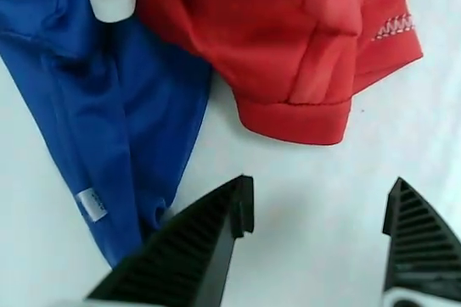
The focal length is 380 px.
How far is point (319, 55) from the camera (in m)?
0.134
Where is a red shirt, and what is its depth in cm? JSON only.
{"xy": [267, 19], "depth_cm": 12.4}
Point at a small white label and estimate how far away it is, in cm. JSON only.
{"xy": [89, 199], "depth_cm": 16.0}
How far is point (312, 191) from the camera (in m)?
0.173
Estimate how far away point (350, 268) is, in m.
0.172
